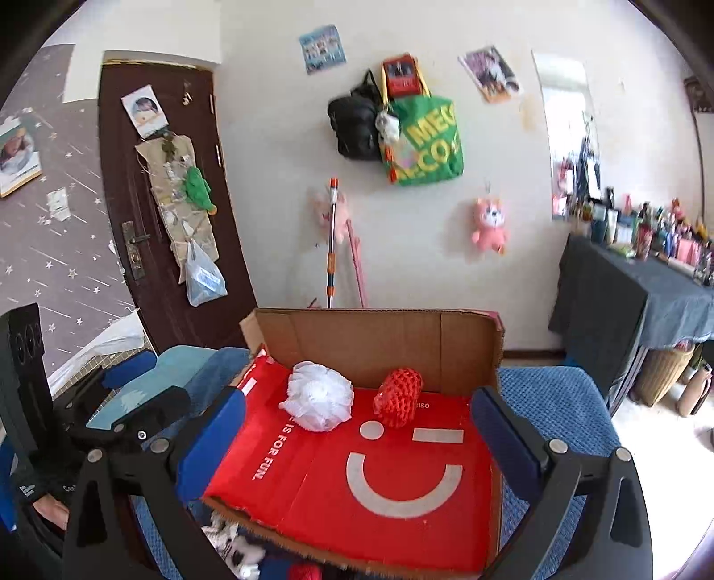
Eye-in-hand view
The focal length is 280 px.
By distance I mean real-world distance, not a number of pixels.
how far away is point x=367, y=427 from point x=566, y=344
My estimate is 1210 mm.

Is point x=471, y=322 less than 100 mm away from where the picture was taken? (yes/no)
no

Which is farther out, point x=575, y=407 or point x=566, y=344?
That's point x=566, y=344.

